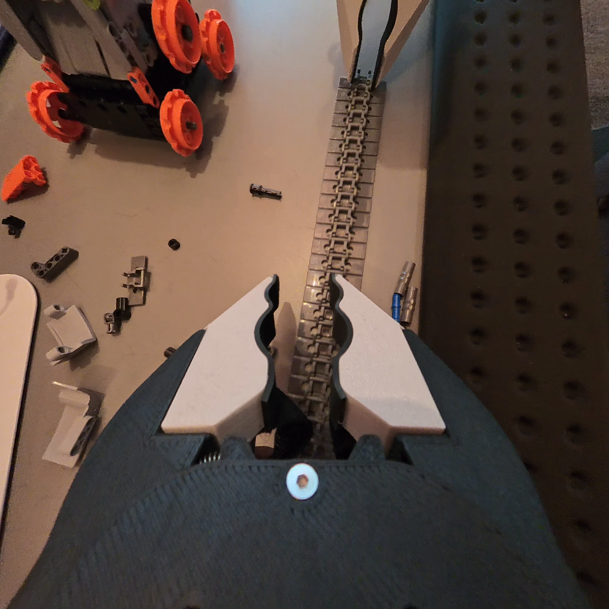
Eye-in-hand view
[request] Report the depth value at the grey track near (346, 204). I need it in centimetres. Just the number.
[reply] 19.2
[request] Estimate the camera's range to the surface at (23, 434). I need it in centimetres. Just the number.
[reply] 17.8
[request] From the camera's point of view, which is nearer: the surface at (263, 235) or the surface at (81, 153)?
[reply] surface at (263, 235)
[request] What depth does the camera see the surface at (118, 568) at? I need it in centimetres. Just the number.
[reply] 3.9
[request] How far would I have to move to get from the surface at (263, 235) to the grey track near (346, 204) in a straight line? I need it in centimetres. Just the number.
[reply] 6.6
[request] how far the surface at (81, 153) from the surface at (8, 591)
I need it in centimetres. Just the number.
[reply] 31.7
[request] please estimate depth for the surface at (8, 591)
I need it in centimetres. Just the number.
[reply] 15.8
[request] What depth does the camera see the surface at (383, 107) at? I need it in centimetres. Just the number.
[reply] 20.7
